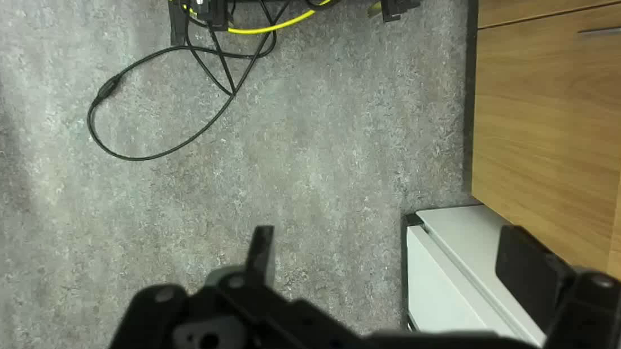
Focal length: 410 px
Comparing how far the point at 363,312 and the point at 517,287 are from the camera, the farther is the point at 363,312.
The estimated depth of the point at 502,170 from the camera is 101.6 cm.
The point at 188,275 and the point at 363,312 sit about 63.1 cm from each other.
The camera is separated from the point at 432,308 by 110.3 cm.
From the camera's viewpoint, the farther of the point at 521,183 and the point at 451,103 is the point at 451,103.
From the point at 502,170 to the point at 432,308 it is 40.4 cm.
The point at 188,275 sits 140.8 cm from the camera.
